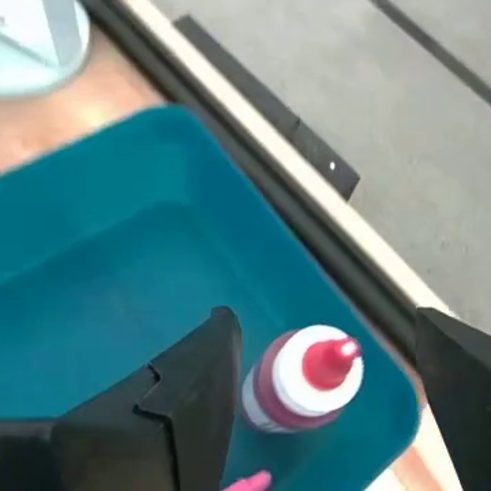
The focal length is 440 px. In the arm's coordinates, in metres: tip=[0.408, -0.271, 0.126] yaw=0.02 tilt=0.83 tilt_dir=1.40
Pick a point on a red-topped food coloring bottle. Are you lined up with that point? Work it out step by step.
Red-topped food coloring bottle: at (303, 378)
Spot straight below the gripper: (296, 354)
Offset right in the picture: about 0.003 m
Offset up in the picture: about -0.007 m
Picture right, in the arm's axes = (cos(yaw), sin(yaw)) = (cos(0.02), sin(0.02)) = (1.000, 0.020)
Picture up, in the arm's axes = (-sin(yaw), cos(yaw)) = (-0.020, 1.000)
Move = offset right * picture right + offset up * picture up = 0.003 * (1.000, 0.020) + (-0.007) * (-0.020, 1.000) = (0.003, -0.007) m
New position = tip + move = (0.408, -0.271) + (0.003, -0.007) = (0.411, -0.278) m
Distance to move = sqrt(0.003^2 + (-0.007)^2) = 0.008 m
Lined up (within 0.02 m)? 0.008 < 0.02, so yes
